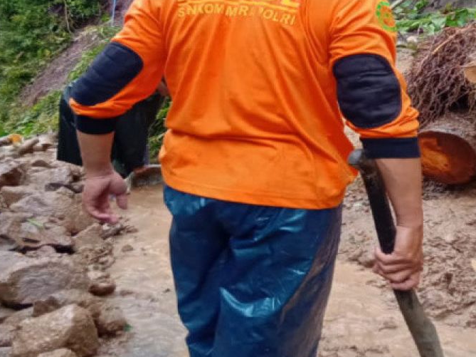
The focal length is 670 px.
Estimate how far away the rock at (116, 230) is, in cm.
470.3
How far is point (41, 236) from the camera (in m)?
4.238
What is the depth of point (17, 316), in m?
3.156
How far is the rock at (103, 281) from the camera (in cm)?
361.5
